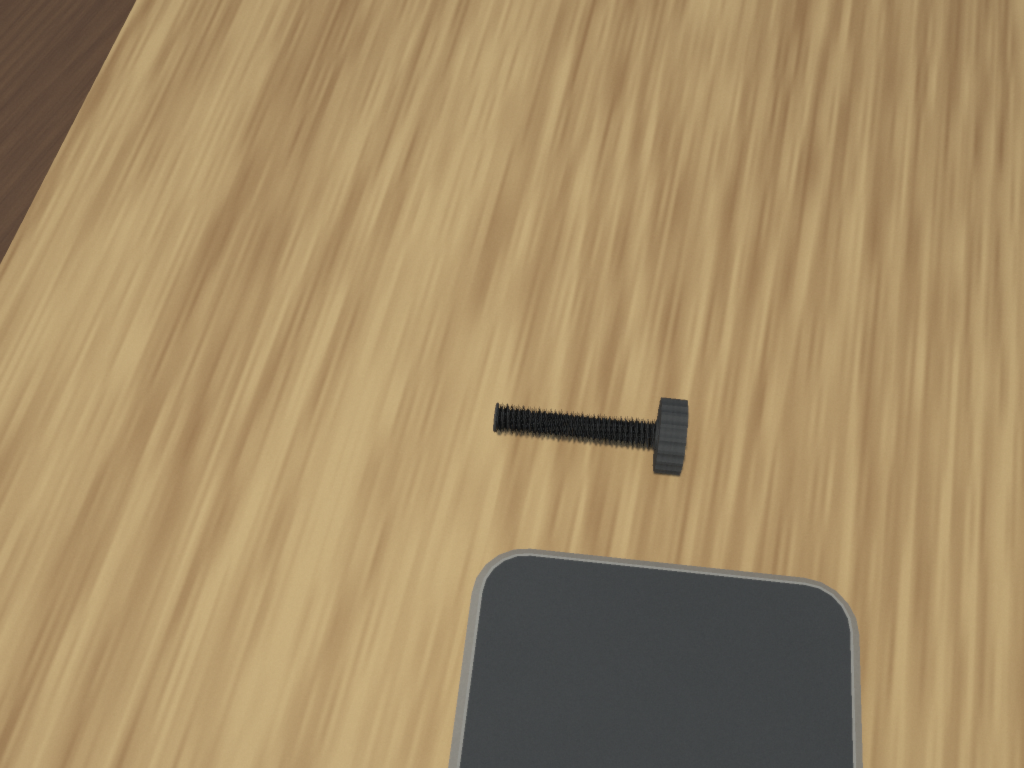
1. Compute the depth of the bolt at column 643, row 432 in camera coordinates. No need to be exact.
around 23 centimeters
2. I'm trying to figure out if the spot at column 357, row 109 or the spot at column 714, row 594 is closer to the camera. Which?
the spot at column 714, row 594
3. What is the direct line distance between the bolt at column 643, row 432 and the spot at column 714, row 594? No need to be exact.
around 3 centimeters
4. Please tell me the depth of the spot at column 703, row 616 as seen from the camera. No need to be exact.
around 21 centimeters
